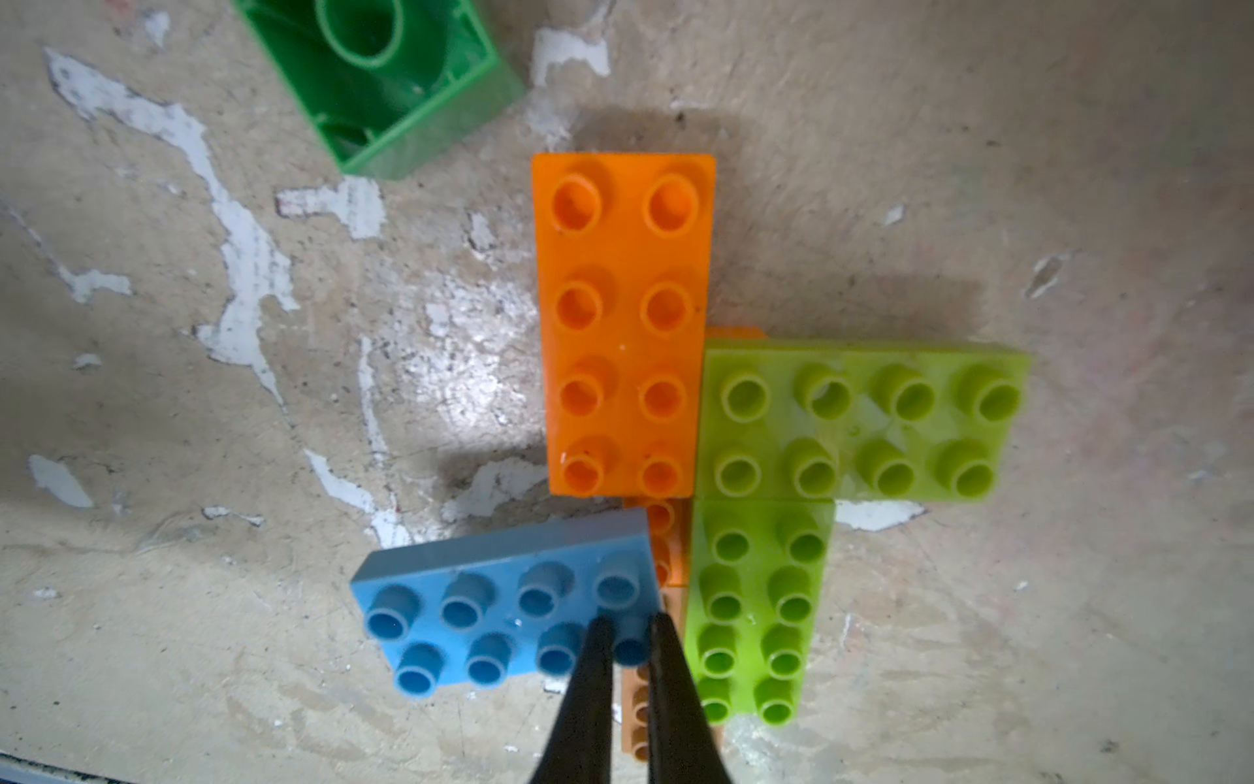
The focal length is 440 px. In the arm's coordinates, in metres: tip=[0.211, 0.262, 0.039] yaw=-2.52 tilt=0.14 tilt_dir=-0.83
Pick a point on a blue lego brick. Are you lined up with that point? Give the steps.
Blue lego brick: at (481, 611)
Where the gripper would land: (629, 544)
Gap right in the image: about -0.029 m
Gap up in the image: about 0.011 m (as if seen from straight overhead; perspective puts the point's pixel below the landing spot)
Image right, in the arm's axes = (cos(yaw), sin(yaw)) = (cos(-2.52), sin(-2.52)) = (-0.813, -0.582)
Image up, in the arm's axes = (-sin(yaw), cos(yaw)) = (0.582, -0.813)
Move = gap right * image right + gap up * image up = -0.029 * (-0.813, -0.582) + 0.011 * (0.582, -0.813) = (0.030, 0.008) m
New position = tip + move = (0.211, 0.262) + (0.030, 0.008) = (0.241, 0.270) m
Distance to move = sqrt(0.030^2 + 0.008^2) = 0.031 m
Lined up (within 0.02 m)? 0.031 >= 0.02, so no
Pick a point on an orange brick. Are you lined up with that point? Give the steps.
Orange brick: at (624, 210)
Where the gripper would land: (629, 544)
Gap right in the image: about -0.001 m
Gap up in the image: about 0.082 m
Image right, in the arm's axes = (cos(yaw), sin(yaw)) = (cos(-2.52), sin(-2.52)) = (-0.813, -0.582)
Image up, in the arm's axes = (-sin(yaw), cos(yaw)) = (0.582, -0.813)
Move = gap right * image right + gap up * image up = -0.001 * (-0.813, -0.582) + 0.082 * (0.582, -0.813) = (0.049, -0.066) m
New position = tip + move = (0.211, 0.262) + (0.049, -0.066) = (0.260, 0.196) m
Distance to move = sqrt(0.049^2 + (-0.066)^2) = 0.082 m
Lined up (within 0.02 m)? 0.082 >= 0.02, so no
